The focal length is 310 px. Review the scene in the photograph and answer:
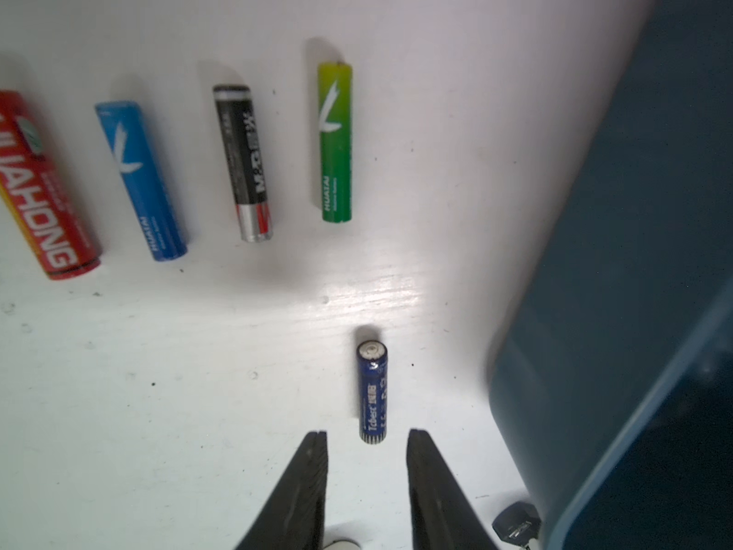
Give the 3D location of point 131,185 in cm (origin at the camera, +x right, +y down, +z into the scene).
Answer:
(-6.7, -2.4, 8.9)

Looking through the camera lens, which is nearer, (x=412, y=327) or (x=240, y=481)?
(x=412, y=327)

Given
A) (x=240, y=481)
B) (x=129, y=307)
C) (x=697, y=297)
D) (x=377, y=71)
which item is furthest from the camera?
(x=240, y=481)

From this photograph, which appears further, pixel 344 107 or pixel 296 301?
pixel 296 301

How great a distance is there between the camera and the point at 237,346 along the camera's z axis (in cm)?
12.7

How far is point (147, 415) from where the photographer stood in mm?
135

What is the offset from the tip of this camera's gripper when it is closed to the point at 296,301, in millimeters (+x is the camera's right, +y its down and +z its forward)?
(-29, -40, 27)

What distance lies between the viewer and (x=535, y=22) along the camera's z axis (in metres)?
0.092

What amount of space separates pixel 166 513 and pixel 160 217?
15.7 centimetres

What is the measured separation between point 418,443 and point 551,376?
58 mm

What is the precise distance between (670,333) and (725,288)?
1.4cm

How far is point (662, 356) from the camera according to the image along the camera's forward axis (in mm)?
73

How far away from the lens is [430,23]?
0.089 m

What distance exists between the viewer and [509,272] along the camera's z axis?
13.1cm

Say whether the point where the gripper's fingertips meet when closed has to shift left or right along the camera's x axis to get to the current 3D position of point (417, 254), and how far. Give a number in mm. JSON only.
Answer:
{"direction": "right", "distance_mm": 18}

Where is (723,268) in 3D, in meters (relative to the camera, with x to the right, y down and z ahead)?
(0.076, -0.001, 0.064)

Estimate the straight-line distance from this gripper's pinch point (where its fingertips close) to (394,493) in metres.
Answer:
0.119

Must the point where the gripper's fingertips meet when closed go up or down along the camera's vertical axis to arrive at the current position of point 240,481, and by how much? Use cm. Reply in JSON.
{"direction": "down", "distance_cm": 5.2}

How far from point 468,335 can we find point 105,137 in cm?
14.9

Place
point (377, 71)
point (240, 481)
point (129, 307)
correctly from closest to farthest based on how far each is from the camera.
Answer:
point (377, 71)
point (129, 307)
point (240, 481)

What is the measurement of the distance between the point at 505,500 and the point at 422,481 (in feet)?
0.616

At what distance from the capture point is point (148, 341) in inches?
4.74

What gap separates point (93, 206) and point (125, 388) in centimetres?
7.1

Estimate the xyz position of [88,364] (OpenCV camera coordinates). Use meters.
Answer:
(-0.107, 0.032, 0.121)

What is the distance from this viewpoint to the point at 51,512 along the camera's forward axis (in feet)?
0.499

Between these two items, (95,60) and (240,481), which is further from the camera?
(240,481)

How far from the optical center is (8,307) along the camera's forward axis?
0.108m
